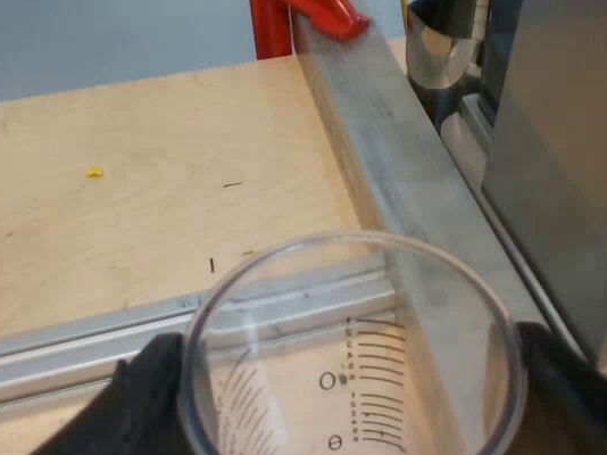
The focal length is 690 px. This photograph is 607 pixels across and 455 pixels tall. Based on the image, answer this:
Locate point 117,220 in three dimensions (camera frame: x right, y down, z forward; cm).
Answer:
(-11.5, -0.5, 43.2)

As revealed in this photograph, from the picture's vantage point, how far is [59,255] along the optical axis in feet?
1.360

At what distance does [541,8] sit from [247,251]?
211mm

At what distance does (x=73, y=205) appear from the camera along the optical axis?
1.460 ft

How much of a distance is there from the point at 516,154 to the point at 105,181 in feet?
0.887

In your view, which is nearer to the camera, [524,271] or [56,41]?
[524,271]

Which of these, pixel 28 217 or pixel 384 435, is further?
pixel 28 217

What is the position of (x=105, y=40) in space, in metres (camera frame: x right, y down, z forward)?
(-0.262, -0.247, 0.928)

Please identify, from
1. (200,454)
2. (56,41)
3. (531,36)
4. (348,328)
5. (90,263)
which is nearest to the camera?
(200,454)

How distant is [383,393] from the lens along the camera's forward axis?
0.485 ft

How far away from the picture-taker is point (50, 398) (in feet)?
1.096

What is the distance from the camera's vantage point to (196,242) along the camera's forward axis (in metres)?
0.413

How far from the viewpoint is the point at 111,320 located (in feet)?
1.110

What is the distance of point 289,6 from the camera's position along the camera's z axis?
50.2 cm

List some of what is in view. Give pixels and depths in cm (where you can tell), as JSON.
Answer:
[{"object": "metal jug", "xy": [443, 40], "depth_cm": 39.5}, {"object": "clear measuring glass", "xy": [426, 319]}, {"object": "aluminium rail", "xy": [380, 114], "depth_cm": 40.6}, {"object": "wooden table", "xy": [119, 204], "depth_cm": 44.3}]

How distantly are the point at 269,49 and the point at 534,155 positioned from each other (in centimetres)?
30.3

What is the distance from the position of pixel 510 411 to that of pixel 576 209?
18.9 centimetres

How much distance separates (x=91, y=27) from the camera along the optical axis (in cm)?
91.4
